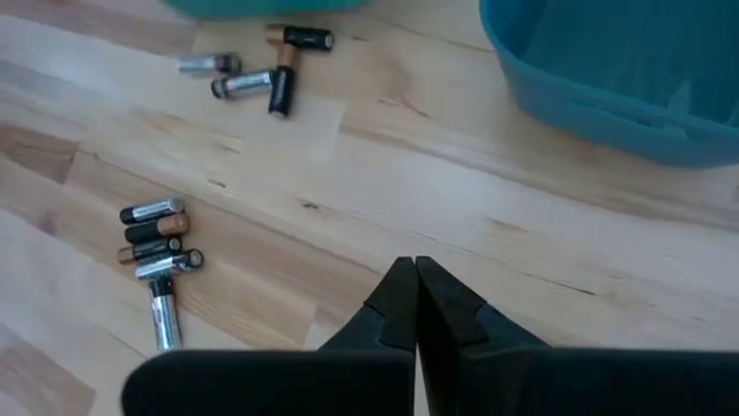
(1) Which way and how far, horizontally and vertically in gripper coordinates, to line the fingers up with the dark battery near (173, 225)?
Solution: Left by 6.1 inches, down by 1.8 inches
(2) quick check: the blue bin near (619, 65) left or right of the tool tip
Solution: Right
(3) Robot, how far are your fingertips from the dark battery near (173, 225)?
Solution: 8.6 inches
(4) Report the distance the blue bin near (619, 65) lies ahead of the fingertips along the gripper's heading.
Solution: 4.7 inches
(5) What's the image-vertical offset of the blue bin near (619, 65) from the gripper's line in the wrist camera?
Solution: Up by 2.4 inches
